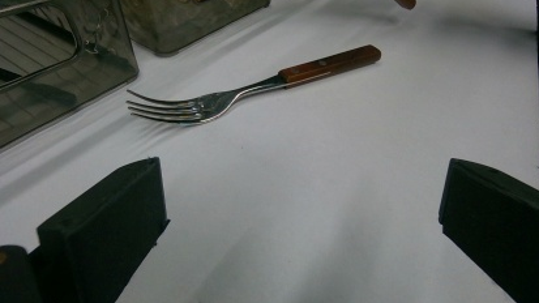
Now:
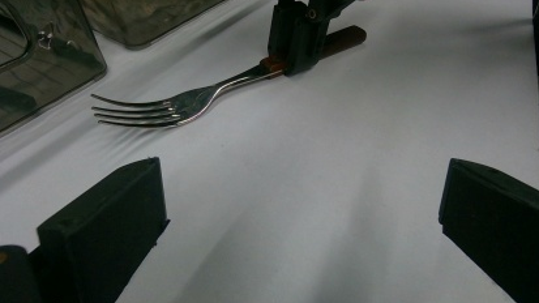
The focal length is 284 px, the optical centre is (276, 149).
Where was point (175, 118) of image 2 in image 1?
[197, 117]
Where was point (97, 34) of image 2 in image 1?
[132, 42]
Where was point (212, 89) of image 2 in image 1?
[231, 94]
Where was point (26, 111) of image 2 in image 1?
[68, 107]
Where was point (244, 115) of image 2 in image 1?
[261, 120]
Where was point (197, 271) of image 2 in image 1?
[213, 256]
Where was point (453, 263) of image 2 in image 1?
[453, 265]
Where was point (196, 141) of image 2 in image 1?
[216, 141]
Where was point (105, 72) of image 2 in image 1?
[136, 76]
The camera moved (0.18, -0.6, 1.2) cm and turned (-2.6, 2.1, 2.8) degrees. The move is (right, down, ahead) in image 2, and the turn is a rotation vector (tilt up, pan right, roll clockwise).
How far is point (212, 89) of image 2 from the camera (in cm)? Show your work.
Same point in image 1: (231, 94)
Lens distortion: small
Without the rotation = (231, 94) rotated by (2.6, -2.1, -2.8) degrees = (217, 83)
Disparity in y = 83 − 89 = -6 px, too small to triangulate
Depth by eye ≈ 18.1 cm
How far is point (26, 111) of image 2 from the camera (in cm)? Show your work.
Same point in image 1: (68, 107)
Lens distortion: small
Without the rotation = (68, 107) rotated by (2.6, -2.1, -2.8) degrees = (48, 103)
Disparity in x = 48 − 26 = 22 px
Pixels from centre = 48 − 276 = -228 px
Depth = (focal length × move right − pixels from centre × move ahead) ÷ disparity = (284 × 0.18 − (-228) × 1.2) ÷ 22 = (51.12 − (-273.6)) ÷ 22 = 324.72 ÷ 22 = 14.8 cm
